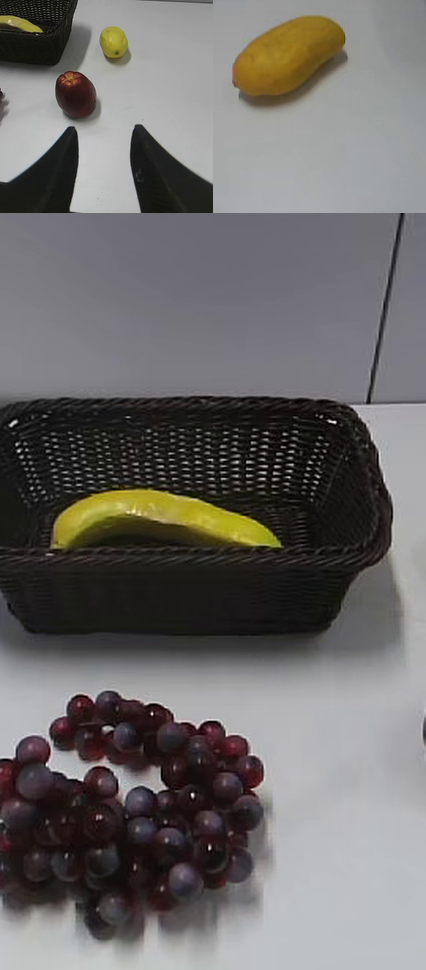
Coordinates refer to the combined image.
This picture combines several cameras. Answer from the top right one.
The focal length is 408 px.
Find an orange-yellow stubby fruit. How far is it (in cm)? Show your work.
Location: (290, 54)
Edge pixels: (240, 89), (334, 21)
Size in pixels = sqrt((334 - 240)^2 + (89 - 21)^2) = 116 px
Actual size ≈ 10.8 cm
Distance from the camera = focal length * actual size / size in pixels = 408 * 10.8 / 116 = 38.0 cm
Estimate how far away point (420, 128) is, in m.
0.370
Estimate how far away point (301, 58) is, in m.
0.362
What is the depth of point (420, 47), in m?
0.420
